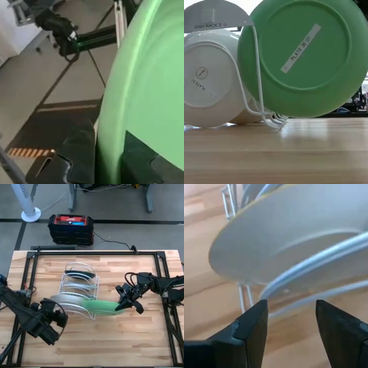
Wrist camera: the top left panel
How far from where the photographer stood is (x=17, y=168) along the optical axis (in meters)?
1.03

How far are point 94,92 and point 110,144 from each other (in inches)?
83.30

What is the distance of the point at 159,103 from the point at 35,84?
9.261 ft

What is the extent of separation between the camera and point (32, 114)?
2428 millimetres

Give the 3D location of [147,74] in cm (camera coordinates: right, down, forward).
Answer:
(2.8, -0.9, 14.1)

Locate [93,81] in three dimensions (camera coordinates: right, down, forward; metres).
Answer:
(0.012, -0.088, 2.336)

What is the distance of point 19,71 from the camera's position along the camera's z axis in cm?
342.9

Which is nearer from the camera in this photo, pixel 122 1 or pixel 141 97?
pixel 141 97

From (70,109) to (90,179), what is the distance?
212.7 centimetres

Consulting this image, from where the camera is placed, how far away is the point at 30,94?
109.07 inches

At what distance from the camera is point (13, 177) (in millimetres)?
1030

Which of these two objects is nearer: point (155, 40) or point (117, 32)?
point (155, 40)

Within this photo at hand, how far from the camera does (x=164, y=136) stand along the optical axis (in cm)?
14.7

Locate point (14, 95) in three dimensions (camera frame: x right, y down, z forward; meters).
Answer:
(-0.836, 0.034, 2.949)

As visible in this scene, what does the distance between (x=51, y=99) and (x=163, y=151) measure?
7.767ft

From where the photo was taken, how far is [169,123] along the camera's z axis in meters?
0.15

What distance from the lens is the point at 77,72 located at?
2617mm

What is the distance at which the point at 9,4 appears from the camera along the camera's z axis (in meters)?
3.42

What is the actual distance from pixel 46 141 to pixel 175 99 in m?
1.94

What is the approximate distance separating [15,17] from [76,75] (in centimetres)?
162.1
